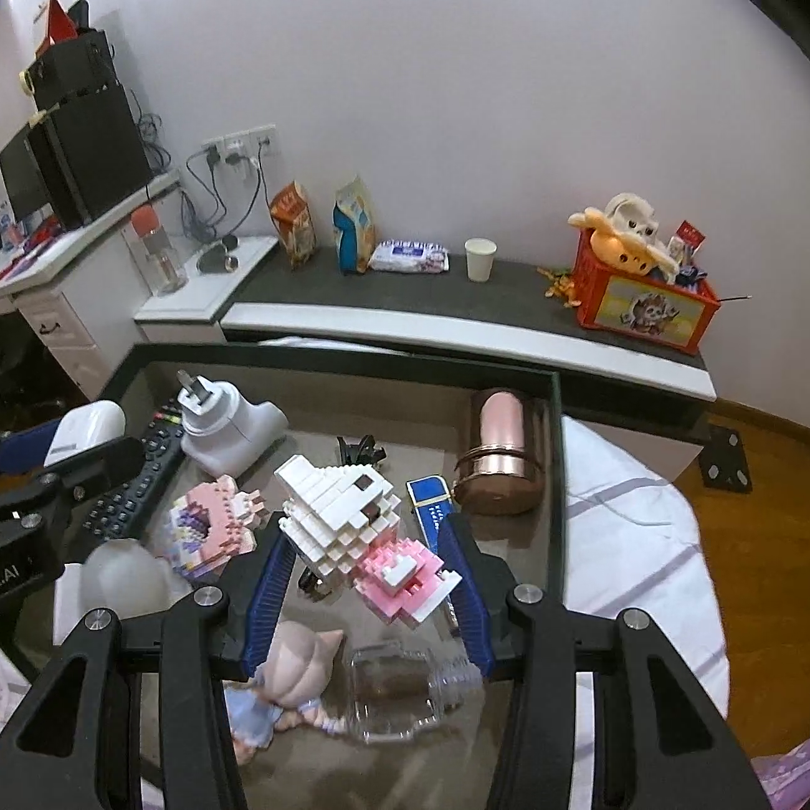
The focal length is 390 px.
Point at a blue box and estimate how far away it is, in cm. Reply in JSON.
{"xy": [432, 508], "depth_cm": 18.6}
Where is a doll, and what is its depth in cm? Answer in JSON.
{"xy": [285, 686], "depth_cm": 12.5}
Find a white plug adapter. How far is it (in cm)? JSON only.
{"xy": [229, 427], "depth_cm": 20.0}
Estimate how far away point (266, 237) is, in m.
1.033
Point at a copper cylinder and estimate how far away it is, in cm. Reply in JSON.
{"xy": [500, 462], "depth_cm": 16.7}
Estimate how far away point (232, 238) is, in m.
1.002
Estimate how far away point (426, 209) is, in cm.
86.0
